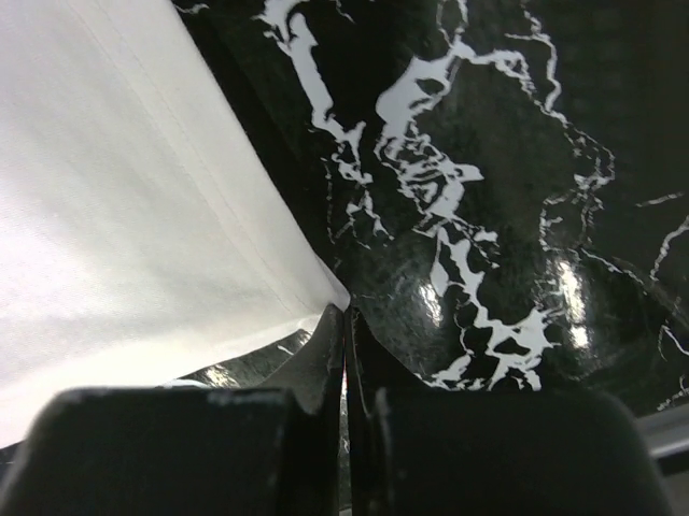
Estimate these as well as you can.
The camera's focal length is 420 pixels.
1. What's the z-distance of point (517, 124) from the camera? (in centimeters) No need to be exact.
13
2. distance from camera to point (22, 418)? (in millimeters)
170
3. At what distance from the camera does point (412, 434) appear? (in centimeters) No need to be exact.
3
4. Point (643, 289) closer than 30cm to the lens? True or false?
True.
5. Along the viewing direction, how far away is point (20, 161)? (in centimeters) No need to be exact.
12
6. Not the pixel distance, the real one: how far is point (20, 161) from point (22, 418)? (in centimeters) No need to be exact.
11
